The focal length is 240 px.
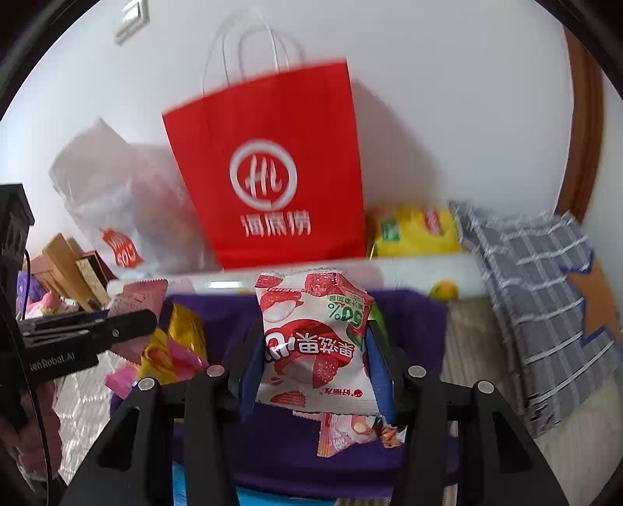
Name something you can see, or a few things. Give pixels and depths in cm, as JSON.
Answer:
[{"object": "white-and-red strawberry snack packet", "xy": [315, 343], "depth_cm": 9.9}]

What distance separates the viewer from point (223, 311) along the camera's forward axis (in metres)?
0.292

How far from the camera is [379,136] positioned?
307 millimetres

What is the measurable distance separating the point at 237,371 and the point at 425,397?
64mm

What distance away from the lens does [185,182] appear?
0.888ft

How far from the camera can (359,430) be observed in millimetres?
140

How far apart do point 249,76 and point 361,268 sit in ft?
1.011

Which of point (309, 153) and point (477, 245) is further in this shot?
point (477, 245)

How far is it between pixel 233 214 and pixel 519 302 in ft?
1.160

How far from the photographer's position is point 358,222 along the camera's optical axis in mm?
281

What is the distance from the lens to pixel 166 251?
32.1 centimetres

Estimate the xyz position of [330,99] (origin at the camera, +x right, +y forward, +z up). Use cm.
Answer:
(1.3, 18.9, 15.8)

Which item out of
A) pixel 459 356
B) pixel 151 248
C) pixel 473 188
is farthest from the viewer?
pixel 473 188

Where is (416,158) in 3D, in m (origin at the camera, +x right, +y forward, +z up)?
(0.153, 0.321, 0.164)

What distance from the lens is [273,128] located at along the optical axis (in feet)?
0.716

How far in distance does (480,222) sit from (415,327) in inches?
6.10

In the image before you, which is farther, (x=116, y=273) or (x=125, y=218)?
(x=116, y=273)

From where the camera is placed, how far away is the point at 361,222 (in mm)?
283
